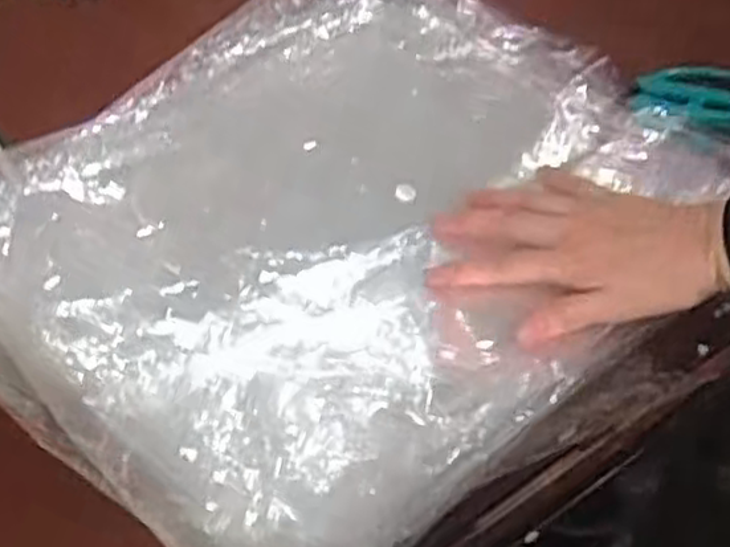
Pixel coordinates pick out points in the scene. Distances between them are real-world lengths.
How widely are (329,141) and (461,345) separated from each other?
177 mm

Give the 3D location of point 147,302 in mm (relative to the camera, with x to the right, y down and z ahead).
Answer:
(-121, 16, 498)

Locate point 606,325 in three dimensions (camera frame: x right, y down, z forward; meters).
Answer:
(0.135, 0.029, 0.505)

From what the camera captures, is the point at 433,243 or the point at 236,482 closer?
the point at 236,482

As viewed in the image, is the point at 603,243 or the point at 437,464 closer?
the point at 437,464

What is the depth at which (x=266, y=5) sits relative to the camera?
0.709m

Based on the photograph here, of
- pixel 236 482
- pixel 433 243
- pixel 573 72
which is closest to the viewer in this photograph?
pixel 236 482

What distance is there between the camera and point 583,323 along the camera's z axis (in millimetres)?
505

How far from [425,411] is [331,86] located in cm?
26.7

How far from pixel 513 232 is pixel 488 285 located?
0.037m

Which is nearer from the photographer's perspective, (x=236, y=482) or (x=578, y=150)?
(x=236, y=482)

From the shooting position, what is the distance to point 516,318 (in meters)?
0.514

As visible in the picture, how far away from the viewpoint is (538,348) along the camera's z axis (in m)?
0.508

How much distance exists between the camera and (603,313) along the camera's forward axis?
502 mm

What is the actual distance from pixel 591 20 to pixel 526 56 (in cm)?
37.1

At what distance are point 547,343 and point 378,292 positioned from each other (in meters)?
0.102

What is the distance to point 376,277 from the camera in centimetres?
53.7

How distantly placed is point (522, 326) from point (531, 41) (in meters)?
0.235

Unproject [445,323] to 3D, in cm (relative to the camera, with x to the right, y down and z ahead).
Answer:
(4.6, 2.9, 51.4)

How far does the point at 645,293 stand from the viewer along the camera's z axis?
496mm

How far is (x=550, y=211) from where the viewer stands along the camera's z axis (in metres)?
0.545

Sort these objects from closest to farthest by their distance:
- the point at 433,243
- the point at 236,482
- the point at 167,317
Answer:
the point at 236,482 < the point at 167,317 < the point at 433,243

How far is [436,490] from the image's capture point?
0.443 meters
